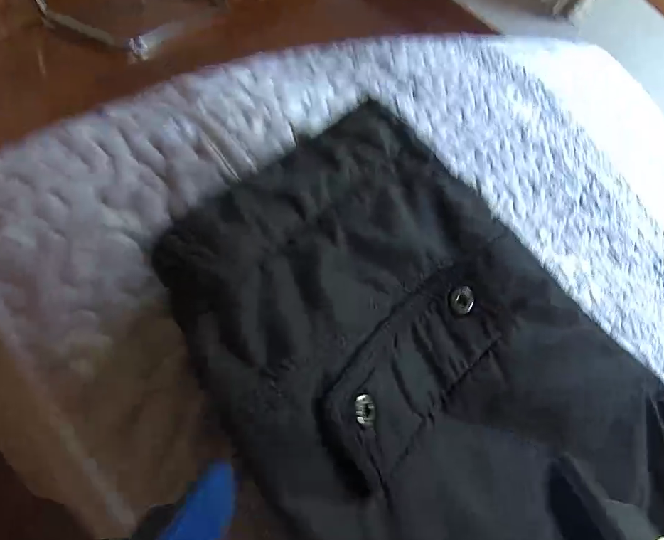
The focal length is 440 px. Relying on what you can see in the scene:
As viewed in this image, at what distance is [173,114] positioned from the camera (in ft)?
0.921

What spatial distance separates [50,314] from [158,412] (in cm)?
7.6

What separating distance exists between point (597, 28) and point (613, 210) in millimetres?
1641

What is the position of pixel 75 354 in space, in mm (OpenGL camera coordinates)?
(-124, -35, -180)

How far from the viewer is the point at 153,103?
282 millimetres

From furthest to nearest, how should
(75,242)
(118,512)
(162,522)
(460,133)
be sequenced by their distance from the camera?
1. (460,133)
2. (75,242)
3. (118,512)
4. (162,522)

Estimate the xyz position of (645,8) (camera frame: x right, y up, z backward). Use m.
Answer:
(1.336, 1.288, -1.354)

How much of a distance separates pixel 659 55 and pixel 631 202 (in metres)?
1.549

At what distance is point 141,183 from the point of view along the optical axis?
0.786 feet

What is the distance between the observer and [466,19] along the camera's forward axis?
2.017 meters

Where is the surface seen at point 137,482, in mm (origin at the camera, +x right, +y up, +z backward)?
(-88, -87, -161)

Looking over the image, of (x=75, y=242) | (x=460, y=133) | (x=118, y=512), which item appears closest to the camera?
(x=118, y=512)

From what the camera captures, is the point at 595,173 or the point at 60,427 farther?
the point at 595,173

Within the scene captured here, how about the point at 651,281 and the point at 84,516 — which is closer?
the point at 84,516

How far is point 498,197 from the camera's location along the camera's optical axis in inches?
16.69

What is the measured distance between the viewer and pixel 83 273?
200 mm

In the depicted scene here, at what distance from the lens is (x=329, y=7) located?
5.423ft

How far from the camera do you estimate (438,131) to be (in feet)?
1.480

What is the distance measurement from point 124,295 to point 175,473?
0.090 meters

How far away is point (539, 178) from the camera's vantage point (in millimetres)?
487

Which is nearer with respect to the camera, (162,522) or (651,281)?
(162,522)

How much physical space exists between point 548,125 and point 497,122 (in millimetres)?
148

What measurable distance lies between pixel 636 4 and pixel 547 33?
1.588 feet
